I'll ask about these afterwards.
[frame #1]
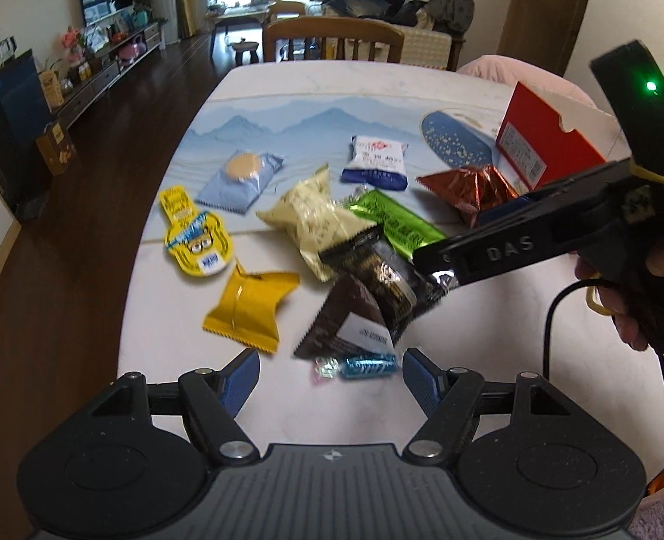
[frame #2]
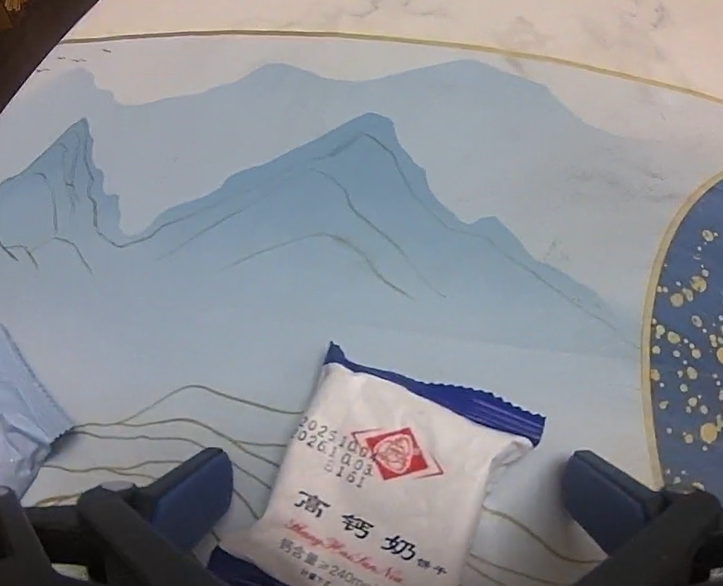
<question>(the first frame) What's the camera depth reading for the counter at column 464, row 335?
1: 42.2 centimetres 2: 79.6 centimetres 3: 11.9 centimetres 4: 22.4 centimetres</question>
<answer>4</answer>
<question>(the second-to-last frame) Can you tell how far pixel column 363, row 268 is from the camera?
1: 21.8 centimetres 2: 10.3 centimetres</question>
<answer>1</answer>
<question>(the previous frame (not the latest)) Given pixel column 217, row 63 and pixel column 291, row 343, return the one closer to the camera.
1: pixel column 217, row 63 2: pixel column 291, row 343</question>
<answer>2</answer>
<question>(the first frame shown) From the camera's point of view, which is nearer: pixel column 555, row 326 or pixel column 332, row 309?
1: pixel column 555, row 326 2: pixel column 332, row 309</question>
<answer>2</answer>
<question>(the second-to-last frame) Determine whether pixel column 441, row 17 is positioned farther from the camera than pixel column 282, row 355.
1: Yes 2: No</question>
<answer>1</answer>
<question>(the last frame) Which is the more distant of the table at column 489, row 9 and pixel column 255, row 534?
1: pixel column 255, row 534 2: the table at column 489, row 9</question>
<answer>2</answer>
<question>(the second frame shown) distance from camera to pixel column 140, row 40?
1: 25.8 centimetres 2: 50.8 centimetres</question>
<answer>1</answer>
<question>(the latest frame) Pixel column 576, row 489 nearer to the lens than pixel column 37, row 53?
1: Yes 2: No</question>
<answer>1</answer>
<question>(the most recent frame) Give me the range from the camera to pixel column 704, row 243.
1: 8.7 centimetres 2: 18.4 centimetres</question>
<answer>2</answer>
